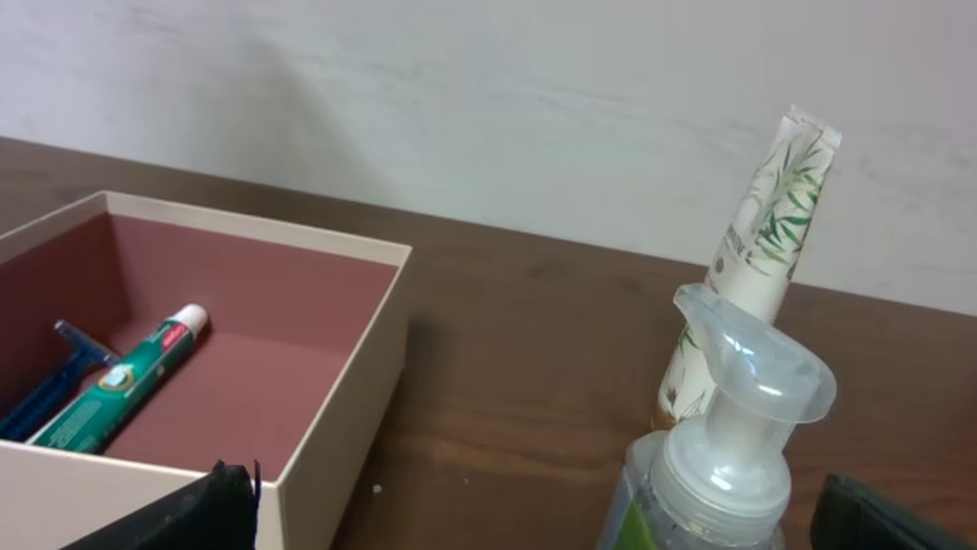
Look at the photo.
- Should you shift left or right to be lined up with the green toothpaste tube seen at x=96, y=413?
= left
- Compute the distance from the fingertips to the blue razor seen at x=49, y=396. Give it in centimeters. Digits only.
= 32.7
